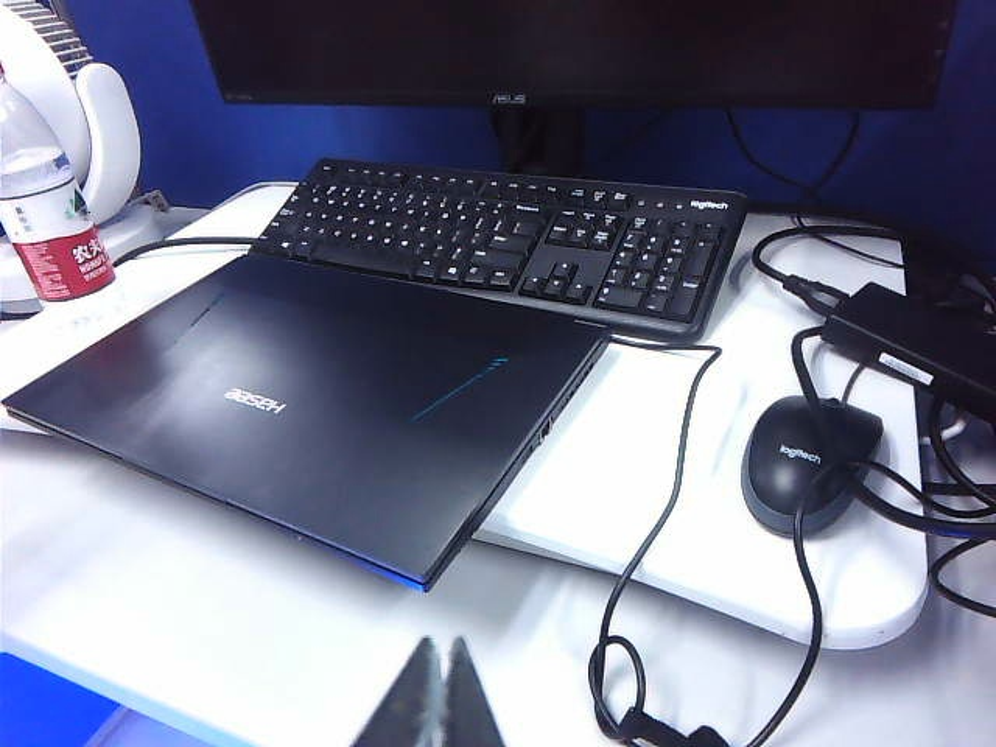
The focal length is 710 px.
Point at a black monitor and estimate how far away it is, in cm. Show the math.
Position in the image: (514, 55)
Opposite edges: (213, 65), (942, 65)
Span in the image = 942 - 213 = 729 px
Actual span ≈ 61.0 cm
Distance = focal length × actual span / span in the image = 710 × 61.0 / 729 = 59.4 cm
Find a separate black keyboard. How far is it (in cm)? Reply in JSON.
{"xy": [631, 257], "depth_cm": 55.8}
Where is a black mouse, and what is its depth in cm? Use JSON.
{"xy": [783, 458], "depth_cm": 36.5}
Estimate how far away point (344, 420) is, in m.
0.436
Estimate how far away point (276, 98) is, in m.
0.677
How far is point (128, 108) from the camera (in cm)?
75.4
